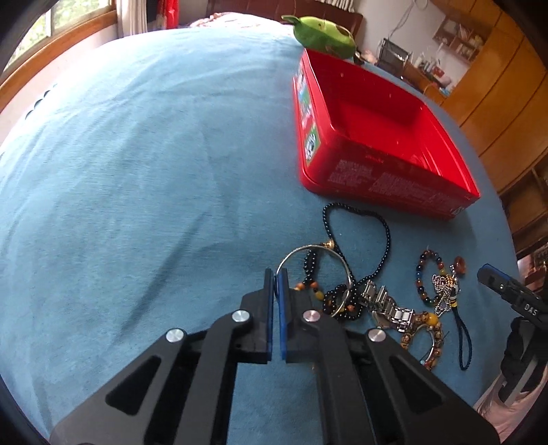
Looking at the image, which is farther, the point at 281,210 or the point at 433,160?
the point at 433,160

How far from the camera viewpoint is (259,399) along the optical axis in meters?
0.108

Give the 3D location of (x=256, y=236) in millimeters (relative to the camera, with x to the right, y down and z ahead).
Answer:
(-14, 8, 159)

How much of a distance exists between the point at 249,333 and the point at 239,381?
78mm

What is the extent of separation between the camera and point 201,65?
0.263m

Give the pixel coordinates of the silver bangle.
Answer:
(313, 270)

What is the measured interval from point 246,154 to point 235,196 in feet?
0.164

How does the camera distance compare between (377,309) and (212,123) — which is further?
(212,123)

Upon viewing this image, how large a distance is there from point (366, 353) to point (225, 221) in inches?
5.10

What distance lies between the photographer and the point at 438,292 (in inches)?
7.00

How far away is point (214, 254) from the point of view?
14.5 cm

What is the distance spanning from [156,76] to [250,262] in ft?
1.065

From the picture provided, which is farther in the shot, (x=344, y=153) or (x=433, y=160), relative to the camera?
(x=433, y=160)

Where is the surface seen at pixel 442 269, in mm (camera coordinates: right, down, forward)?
(204, 53, 192)

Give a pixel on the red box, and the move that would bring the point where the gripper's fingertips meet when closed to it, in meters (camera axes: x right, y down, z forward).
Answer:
(346, 192), offset (0.068, -0.066, 0.058)

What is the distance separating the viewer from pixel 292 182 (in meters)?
0.189

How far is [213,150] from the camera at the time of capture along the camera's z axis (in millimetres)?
184

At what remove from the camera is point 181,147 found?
17.8 centimetres

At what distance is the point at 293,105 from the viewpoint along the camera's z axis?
0.249 metres
